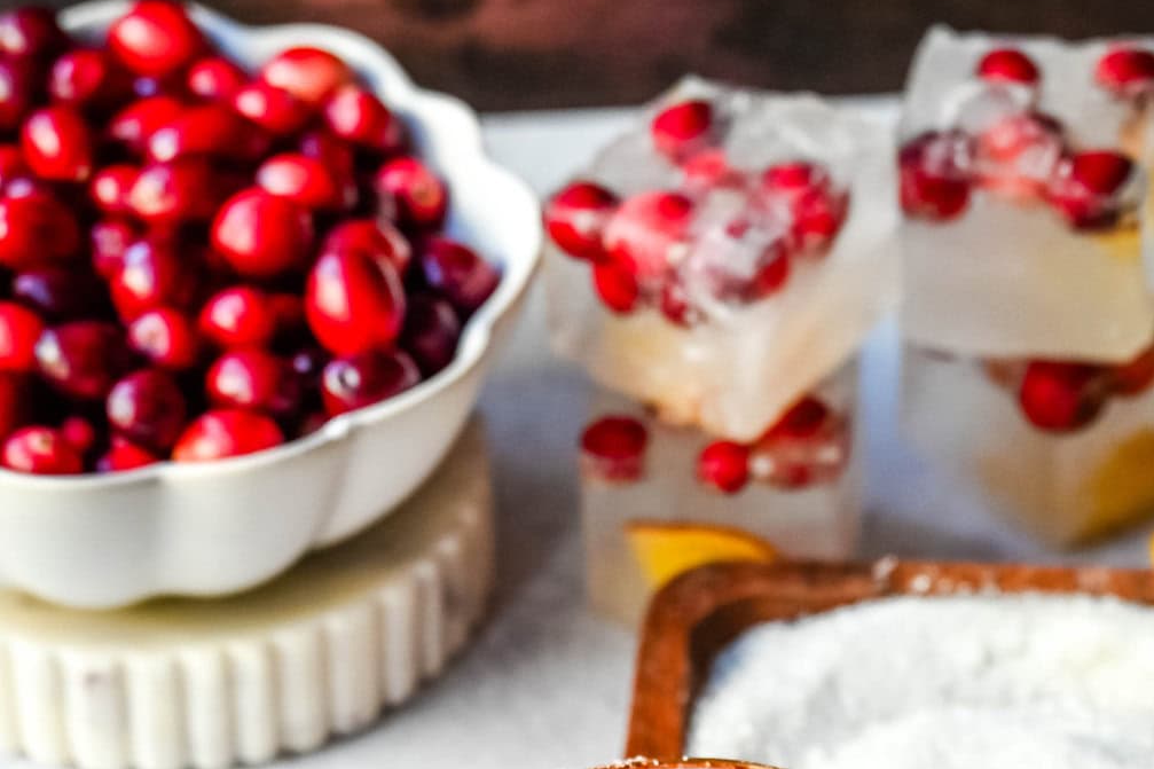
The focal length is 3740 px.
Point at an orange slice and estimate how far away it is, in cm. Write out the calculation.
Pixel: (688, 547)
Endpoints: (630, 549), (775, 546)
Apparent span = √((775 − 630)² + (549 − 546)²) = 145 px
Actual span ≈ 3.1 cm
Depth = focal length × actual span ÷ apparent span = 3740 × 3.1 ÷ 145 = 80.0 cm
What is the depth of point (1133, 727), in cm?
72.7
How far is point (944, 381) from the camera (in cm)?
84.3
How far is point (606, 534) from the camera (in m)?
0.815
